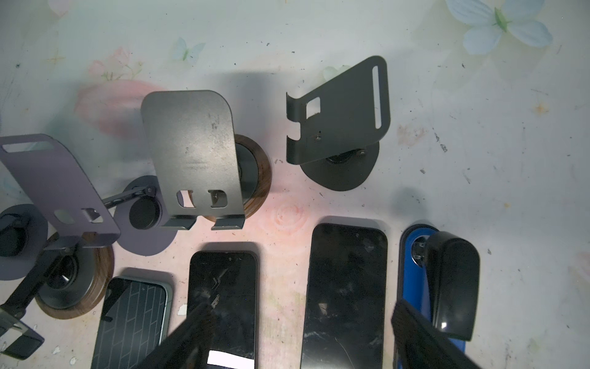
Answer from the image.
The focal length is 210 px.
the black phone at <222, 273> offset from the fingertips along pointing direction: 3.7 inches
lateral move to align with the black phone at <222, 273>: Left: 3.0 inches
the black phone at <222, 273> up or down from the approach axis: Down
